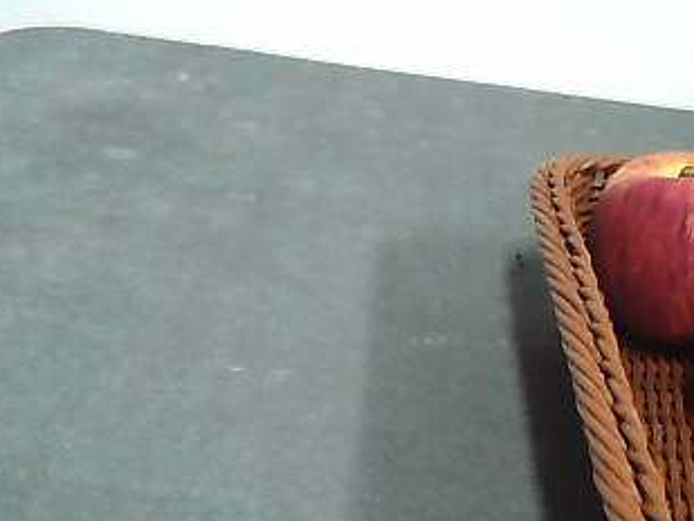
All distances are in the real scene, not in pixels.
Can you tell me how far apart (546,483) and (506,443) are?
2.3cm

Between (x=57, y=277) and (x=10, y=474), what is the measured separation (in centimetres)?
12.7

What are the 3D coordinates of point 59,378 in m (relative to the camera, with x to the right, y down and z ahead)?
(-0.100, 0.041, 0.353)

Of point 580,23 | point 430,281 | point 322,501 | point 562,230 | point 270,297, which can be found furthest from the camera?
point 580,23

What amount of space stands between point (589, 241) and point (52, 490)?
0.220 meters

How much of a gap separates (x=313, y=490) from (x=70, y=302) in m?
0.141

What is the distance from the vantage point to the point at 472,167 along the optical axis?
0.580 metres

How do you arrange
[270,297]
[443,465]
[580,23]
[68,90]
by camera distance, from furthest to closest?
[580,23]
[68,90]
[270,297]
[443,465]

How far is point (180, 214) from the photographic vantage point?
1.585ft

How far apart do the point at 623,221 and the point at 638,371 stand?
0.057 m

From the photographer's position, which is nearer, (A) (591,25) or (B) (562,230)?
(B) (562,230)

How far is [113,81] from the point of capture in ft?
2.108

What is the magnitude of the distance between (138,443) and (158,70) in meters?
0.396

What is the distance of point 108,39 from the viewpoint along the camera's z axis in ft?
2.377

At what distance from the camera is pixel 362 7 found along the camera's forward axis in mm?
705

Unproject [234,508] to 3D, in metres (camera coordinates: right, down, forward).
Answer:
(-0.034, 0.075, 0.302)

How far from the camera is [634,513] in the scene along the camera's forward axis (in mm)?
228

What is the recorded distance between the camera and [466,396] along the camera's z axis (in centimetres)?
37.0

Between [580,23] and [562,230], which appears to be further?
[580,23]

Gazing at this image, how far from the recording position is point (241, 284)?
428mm

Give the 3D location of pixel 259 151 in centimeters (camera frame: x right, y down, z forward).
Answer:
(-4.8, -5.9, 56.6)

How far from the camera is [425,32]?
2.335 ft

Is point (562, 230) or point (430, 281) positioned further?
point (430, 281)
